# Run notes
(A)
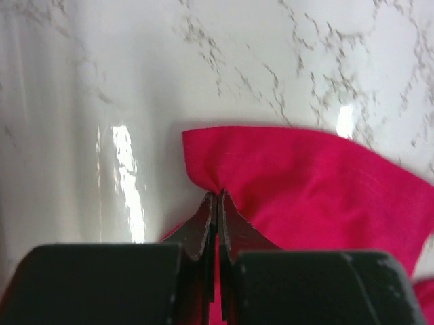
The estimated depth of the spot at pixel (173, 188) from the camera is 0.154 meters.
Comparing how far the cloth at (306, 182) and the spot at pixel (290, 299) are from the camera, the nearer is the spot at pixel (290, 299).
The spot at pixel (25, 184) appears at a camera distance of 0.139 meters.
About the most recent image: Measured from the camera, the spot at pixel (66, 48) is 0.123 meters away.
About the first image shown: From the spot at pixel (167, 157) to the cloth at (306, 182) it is 0.081 meters.
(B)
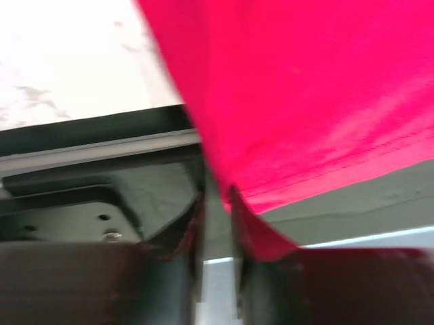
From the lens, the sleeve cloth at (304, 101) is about 0.106 meters away.
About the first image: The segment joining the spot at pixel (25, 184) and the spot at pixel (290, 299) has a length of 0.156 meters.
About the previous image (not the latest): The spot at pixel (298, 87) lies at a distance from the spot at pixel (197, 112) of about 0.058 meters.
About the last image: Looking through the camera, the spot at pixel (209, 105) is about 0.104 meters away.
